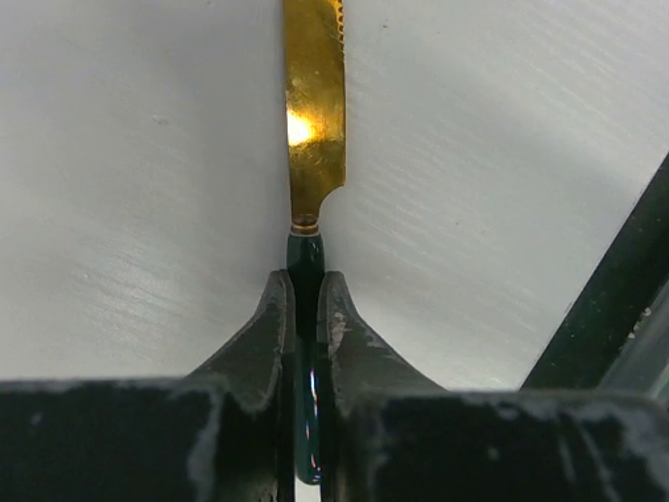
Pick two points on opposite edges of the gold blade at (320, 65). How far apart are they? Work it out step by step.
True span ~ 1.5 cm
Opposite edges: (286, 67), (344, 65)
Span in the image = sqrt((344 - 286)**2 + (67 - 65)**2) = 58 px
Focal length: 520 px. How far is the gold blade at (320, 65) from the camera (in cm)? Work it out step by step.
Distance = focal length * true span / span in the image = 520 * 1.5 / 58 = 13.4 cm
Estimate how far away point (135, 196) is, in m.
0.137
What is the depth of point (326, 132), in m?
0.135
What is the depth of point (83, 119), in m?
0.130
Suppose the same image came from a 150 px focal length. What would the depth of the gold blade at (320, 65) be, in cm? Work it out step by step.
Distance = focal length * true span / span in the image = 150 * 1.5 / 58 = 3.9 cm
